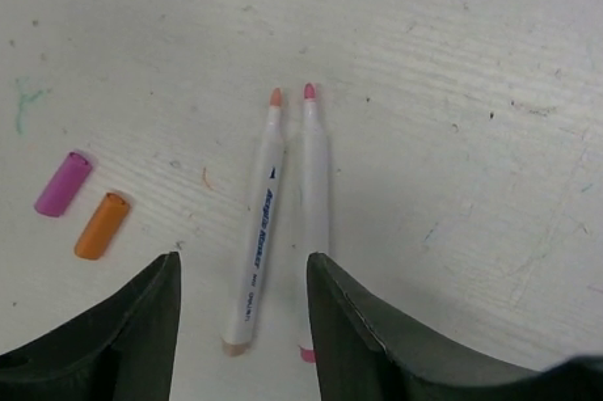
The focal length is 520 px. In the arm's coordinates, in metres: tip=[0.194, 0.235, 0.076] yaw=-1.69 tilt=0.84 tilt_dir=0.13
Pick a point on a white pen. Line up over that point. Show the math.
White pen: at (244, 292)
Spot straight below the gripper: (287, 212)
Error right in the picture: about -0.016 m
Error up in the picture: about -0.033 m
Picture right, in the arm's axes = (cos(yaw), sin(yaw)) = (cos(-1.69), sin(-1.69)) = (-0.119, -0.993)
Picture up, in the arm's axes = (-sin(yaw), cos(yaw)) = (0.993, -0.119)
Move = error right * picture right + error up * picture up = -0.016 * (-0.119, -0.993) + (-0.033) * (0.993, -0.119) = (-0.031, 0.020) m
Target = tip + move = (0.194, 0.235) + (-0.031, 0.020) = (0.163, 0.255) m
Distance to move = sqrt((-0.031)^2 + 0.020^2) = 0.037 m
Lined up before the move (within 0.02 m)? 0.037 >= 0.02, so no
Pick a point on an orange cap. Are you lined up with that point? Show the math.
Orange cap: at (96, 237)
Spot straight below the gripper: (287, 212)
Error right in the picture: about -0.085 m
Error up in the picture: about -0.014 m
Picture right, in the arm's axes = (cos(yaw), sin(yaw)) = (cos(-1.69), sin(-1.69)) = (-0.119, -0.993)
Picture up, in the arm's axes = (-sin(yaw), cos(yaw)) = (0.993, -0.119)
Move = error right * picture right + error up * picture up = -0.085 * (-0.119, -0.993) + (-0.014) * (0.993, -0.119) = (-0.004, 0.086) m
Target = tip + move = (0.194, 0.235) + (-0.004, 0.086) = (0.190, 0.321) m
Distance to move = sqrt((-0.004)^2 + 0.086^2) = 0.086 m
Lined up (within 0.02 m)? 0.086 >= 0.02, so no
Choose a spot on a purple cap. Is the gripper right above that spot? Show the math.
Purple cap: at (60, 190)
Spot straight below the gripper: (287, 212)
Error right in the picture: about -0.103 m
Error up in the picture: about 0.007 m
Picture right, in the arm's axes = (cos(yaw), sin(yaw)) = (cos(-1.69), sin(-1.69)) = (-0.119, -0.993)
Picture up, in the arm's axes = (-sin(yaw), cos(yaw)) = (0.993, -0.119)
Move = error right * picture right + error up * picture up = -0.103 * (-0.119, -0.993) + 0.007 * (0.993, -0.119) = (0.019, 0.101) m
Target = tip + move = (0.194, 0.235) + (0.019, 0.101) = (0.213, 0.336) m
Distance to move = sqrt(0.019^2 + 0.101^2) = 0.103 m
Lined up (within 0.02 m)? 0.103 >= 0.02, so no
